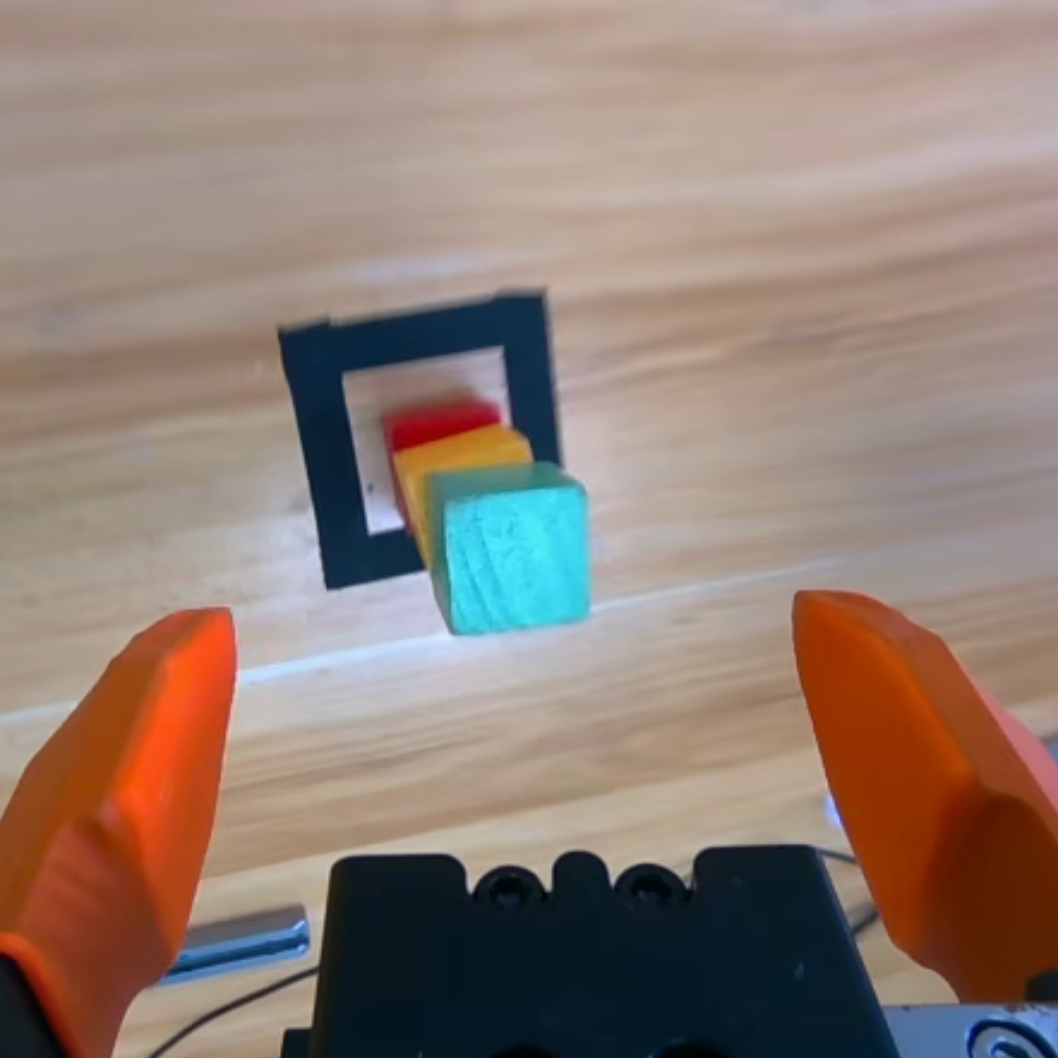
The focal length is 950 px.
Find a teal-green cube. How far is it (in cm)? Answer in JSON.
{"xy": [512, 521], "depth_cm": 25.9}
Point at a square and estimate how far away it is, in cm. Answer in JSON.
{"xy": [325, 349], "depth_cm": 35.5}
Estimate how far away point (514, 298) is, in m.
0.361
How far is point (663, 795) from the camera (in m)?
0.434
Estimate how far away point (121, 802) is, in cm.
9.6
